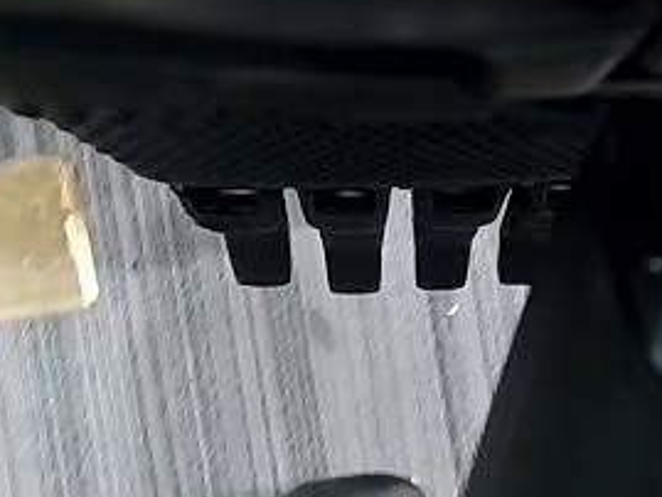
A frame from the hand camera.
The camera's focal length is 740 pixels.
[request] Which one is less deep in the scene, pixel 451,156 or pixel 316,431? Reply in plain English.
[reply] pixel 451,156
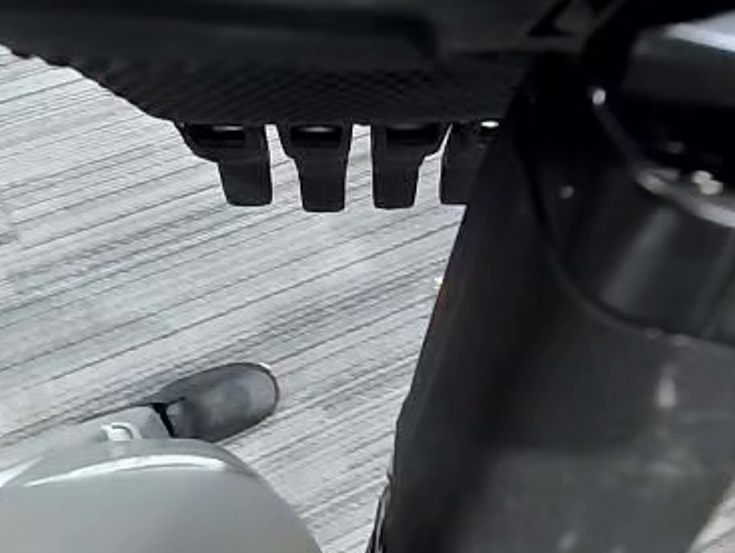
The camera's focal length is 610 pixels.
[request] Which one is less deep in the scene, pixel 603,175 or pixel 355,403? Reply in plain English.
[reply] pixel 603,175
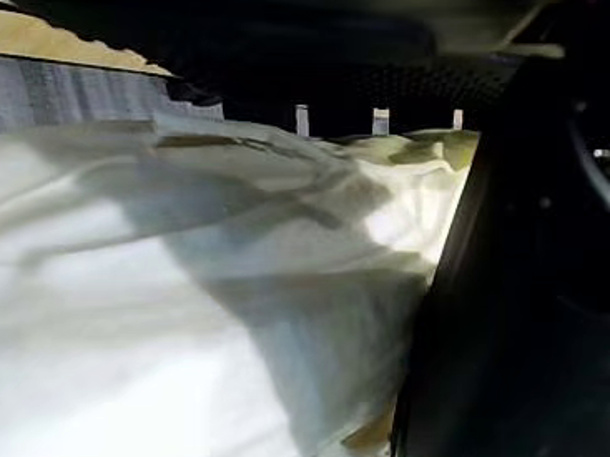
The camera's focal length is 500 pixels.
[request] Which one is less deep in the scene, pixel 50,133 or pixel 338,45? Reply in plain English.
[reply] pixel 338,45
